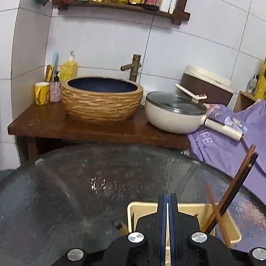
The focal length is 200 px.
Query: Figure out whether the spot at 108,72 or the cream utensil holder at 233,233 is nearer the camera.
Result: Going with the cream utensil holder at 233,233.
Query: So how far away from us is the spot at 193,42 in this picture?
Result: I'd say 105.5 centimeters.
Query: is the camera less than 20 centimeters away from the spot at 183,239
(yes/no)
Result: yes
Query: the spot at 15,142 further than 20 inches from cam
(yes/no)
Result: yes
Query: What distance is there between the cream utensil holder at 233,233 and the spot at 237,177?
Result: Close to 8.1 centimeters.
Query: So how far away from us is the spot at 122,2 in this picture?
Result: 86.1 centimeters or so.
